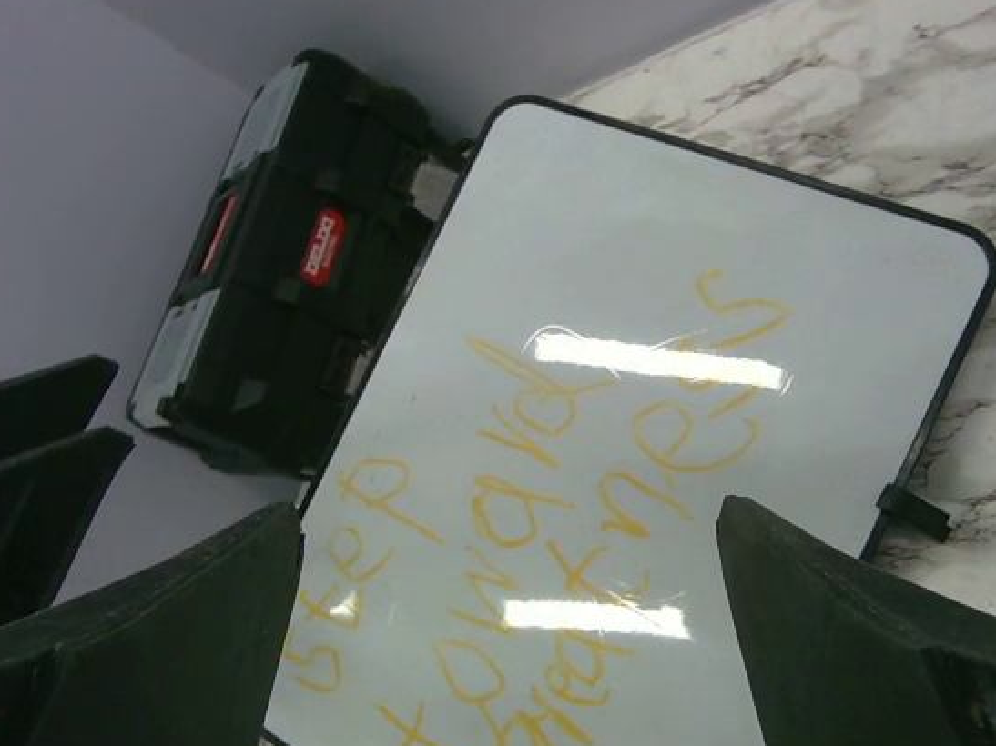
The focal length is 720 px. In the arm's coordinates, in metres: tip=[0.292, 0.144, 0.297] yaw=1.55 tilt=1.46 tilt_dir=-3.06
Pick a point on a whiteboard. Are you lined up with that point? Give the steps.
Whiteboard: at (649, 324)
Spot straight below the gripper: (941, 694)
Gap right in the picture ≈ -0.067 m
Gap up in the picture ≈ 0.188 m
Picture right, in the arm's axes = (cos(yaw), sin(yaw)) = (cos(1.55), sin(1.55)) = (0.021, 1.000)
Picture up, in the arm's axes = (-sin(yaw), cos(yaw)) = (-1.000, 0.021)
Move = gap right × picture right + gap up × picture up = -0.067 × (0.021, 1.000) + 0.188 × (-1.000, 0.021) = (-0.189, -0.063) m
New position = tip + move = (0.292, 0.144) + (-0.189, -0.063) = (0.103, 0.081) m
Distance to move = √((-0.189)² + (-0.063)²) = 0.199 m
Lined up (within 0.02 m)? 0.199 ≥ 0.02, so no
